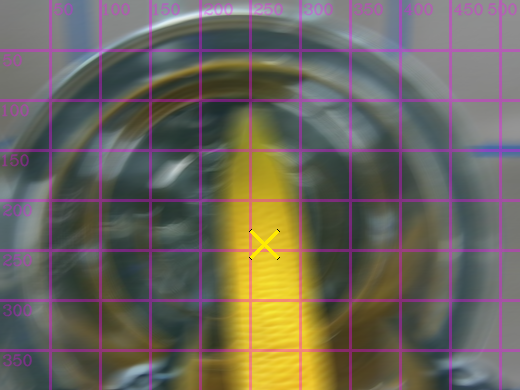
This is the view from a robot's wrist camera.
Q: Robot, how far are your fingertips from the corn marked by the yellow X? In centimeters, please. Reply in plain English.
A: 5.5cm in a straight line.
